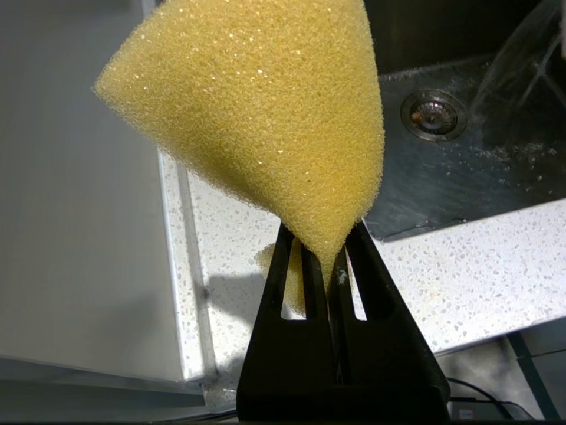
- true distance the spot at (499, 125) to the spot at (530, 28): 0.205 m.
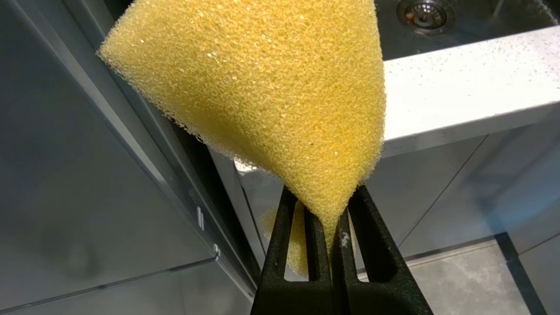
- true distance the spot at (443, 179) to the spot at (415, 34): 0.348 m.
